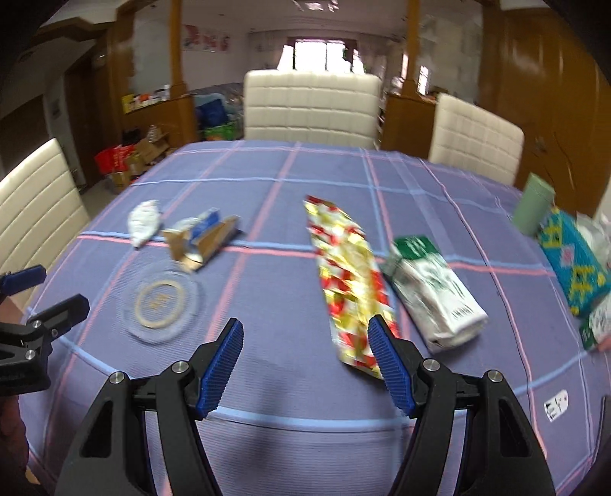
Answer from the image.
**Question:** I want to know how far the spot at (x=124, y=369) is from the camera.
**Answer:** 13.9 centimeters

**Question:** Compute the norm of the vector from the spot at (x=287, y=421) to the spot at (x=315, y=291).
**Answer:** 11.6 centimeters

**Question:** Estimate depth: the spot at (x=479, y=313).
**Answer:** 14.6 centimeters

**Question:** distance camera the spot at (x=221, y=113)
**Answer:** 222.9 centimeters

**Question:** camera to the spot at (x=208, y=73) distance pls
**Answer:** 289.2 centimeters

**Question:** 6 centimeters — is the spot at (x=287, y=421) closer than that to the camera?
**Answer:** no

